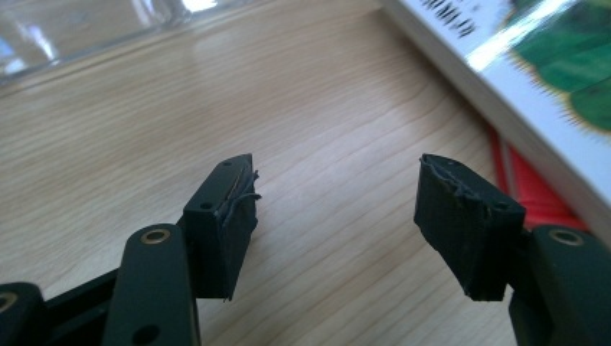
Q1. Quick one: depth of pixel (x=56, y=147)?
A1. Close to 4.7 in.

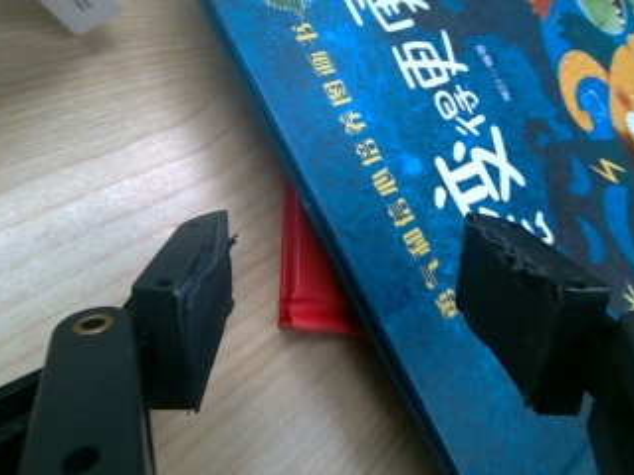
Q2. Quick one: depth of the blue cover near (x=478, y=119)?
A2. Close to 5.6 in.

